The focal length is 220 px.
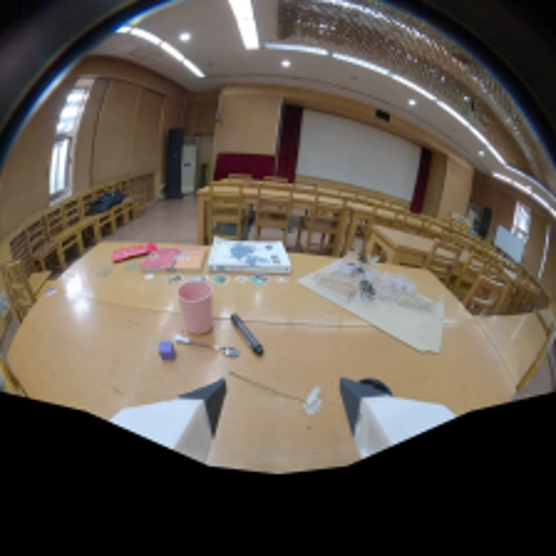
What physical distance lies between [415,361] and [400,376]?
0.274 ft

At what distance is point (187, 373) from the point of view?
37.2 cm

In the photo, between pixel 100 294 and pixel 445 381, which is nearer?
pixel 445 381

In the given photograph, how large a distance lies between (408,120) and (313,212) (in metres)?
5.616

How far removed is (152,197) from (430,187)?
364.64 inches

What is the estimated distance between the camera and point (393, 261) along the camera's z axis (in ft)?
4.623

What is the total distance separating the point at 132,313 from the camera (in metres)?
0.478

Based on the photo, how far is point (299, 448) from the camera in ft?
0.890

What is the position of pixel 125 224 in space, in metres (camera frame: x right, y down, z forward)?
(-2.845, -1.024, 3.205)

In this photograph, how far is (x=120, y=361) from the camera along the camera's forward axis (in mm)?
349

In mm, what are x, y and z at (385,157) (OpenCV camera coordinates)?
(3682, -4172, 5863)

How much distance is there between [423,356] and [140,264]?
979 mm

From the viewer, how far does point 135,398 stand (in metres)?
0.290

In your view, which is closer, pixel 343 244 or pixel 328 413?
pixel 328 413

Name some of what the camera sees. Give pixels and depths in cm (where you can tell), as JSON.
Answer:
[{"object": "small clear wrapper", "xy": [311, 400]}, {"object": "black marker", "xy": [246, 333], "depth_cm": 47.0}, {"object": "wooden table", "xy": [88, 348]}, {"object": "book", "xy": [249, 256], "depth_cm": 76.2}, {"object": "pink cup", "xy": [194, 306], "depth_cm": 41.8}, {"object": "small purple cube", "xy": [167, 351], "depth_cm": 37.5}]

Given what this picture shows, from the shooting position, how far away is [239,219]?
2.351 metres

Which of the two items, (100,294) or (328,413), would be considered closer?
(328,413)

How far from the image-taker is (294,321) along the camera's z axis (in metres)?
0.550
